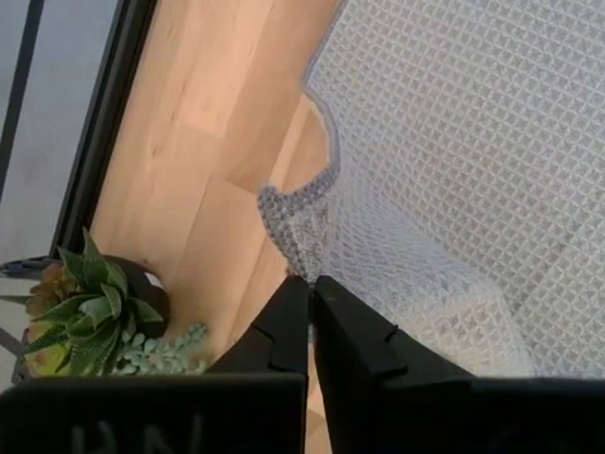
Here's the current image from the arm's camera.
- Quick one: depth of the spot at pixel 361,307? A rough figure will do.
- Roughly 9 centimeters.
- Distance of the spot at pixel 114,77 relative to the small potted succulent at 90,314? A rough figure will do.
- Roughly 19 centimeters.
- Could you work out the distance between the spot at pixel 361,307 and the spot at pixel 385,133? A rough figure will do.
- Roughly 21 centimeters.
- Depth to the small potted succulent at 90,314, please. A rough figure will do.
- Roughly 24 centimeters.
